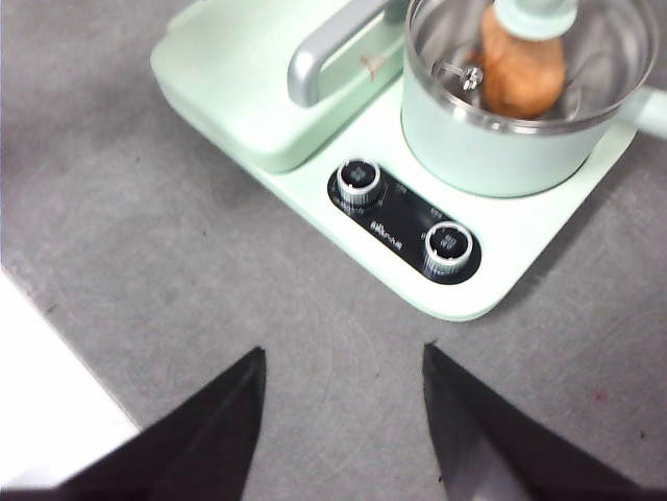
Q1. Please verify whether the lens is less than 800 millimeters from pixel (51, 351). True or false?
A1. true

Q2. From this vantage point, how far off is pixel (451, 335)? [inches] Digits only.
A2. 14.8

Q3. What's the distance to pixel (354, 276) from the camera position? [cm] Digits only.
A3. 40.2

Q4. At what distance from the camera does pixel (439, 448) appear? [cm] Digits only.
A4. 10.6

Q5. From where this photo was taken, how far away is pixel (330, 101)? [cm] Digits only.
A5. 36.7

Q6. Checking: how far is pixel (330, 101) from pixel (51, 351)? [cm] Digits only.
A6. 30.9

